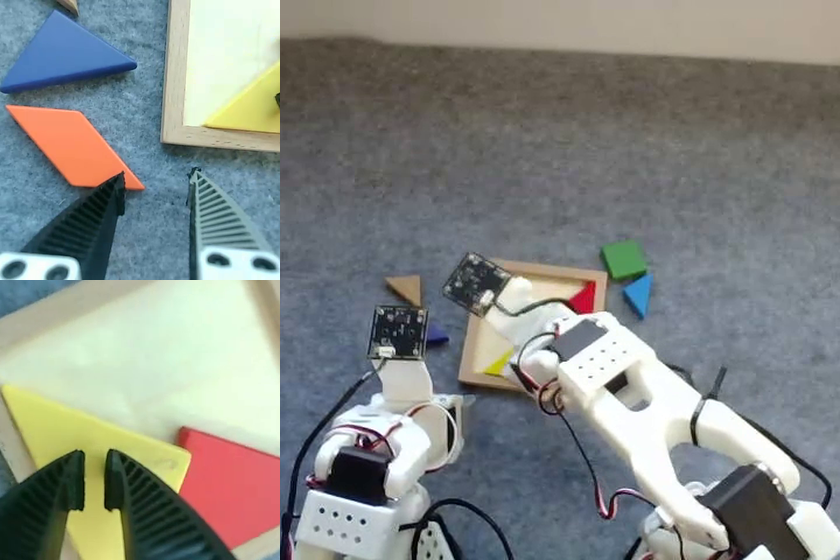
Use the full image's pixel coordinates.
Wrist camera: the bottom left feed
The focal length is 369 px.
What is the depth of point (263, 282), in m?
0.130
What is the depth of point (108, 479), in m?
0.113
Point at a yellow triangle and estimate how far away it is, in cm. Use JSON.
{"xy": [76, 434], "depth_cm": 12.5}
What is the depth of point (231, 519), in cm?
13.5
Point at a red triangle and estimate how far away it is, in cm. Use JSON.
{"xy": [248, 483], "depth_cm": 13.4}
